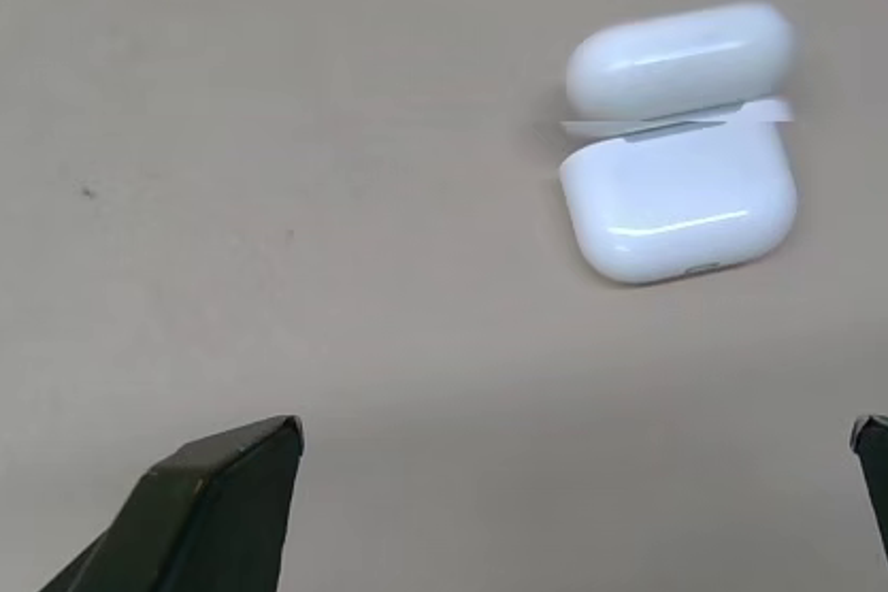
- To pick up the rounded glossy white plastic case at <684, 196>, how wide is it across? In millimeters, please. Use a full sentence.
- The span of the rounded glossy white plastic case at <684, 196> from edge to edge is 42 mm.
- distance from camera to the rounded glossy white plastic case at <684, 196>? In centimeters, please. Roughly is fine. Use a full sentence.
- The range from the camera to the rounded glossy white plastic case at <684, 196> is 18 cm.
